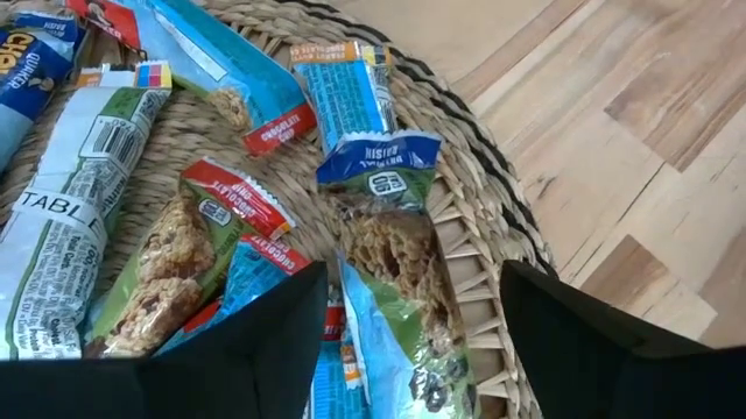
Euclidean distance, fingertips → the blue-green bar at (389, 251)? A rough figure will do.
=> 1 cm
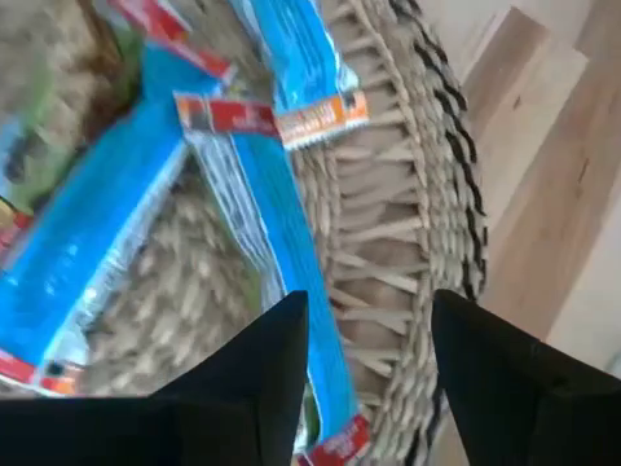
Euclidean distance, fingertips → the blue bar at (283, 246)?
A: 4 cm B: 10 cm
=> A: 4 cm
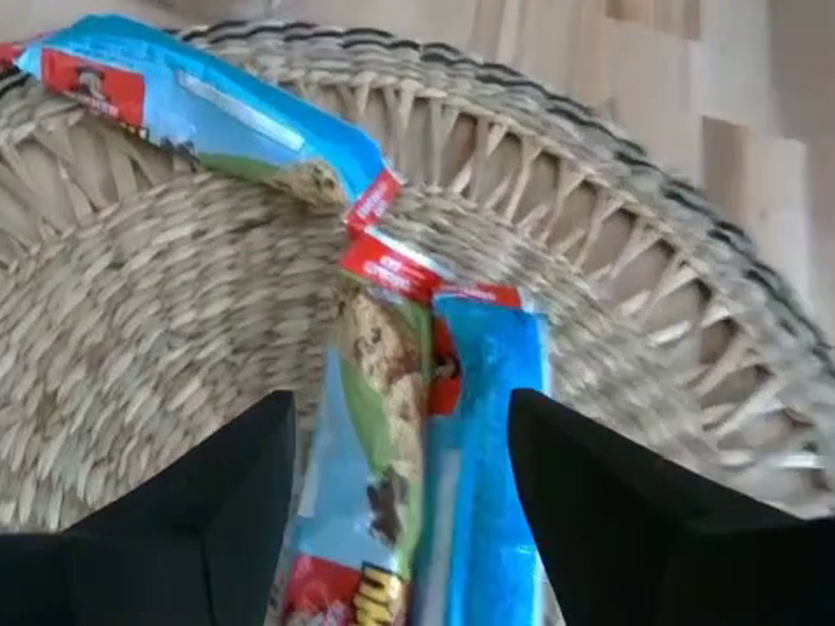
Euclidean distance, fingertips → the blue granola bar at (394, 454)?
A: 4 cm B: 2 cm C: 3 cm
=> A: 4 cm
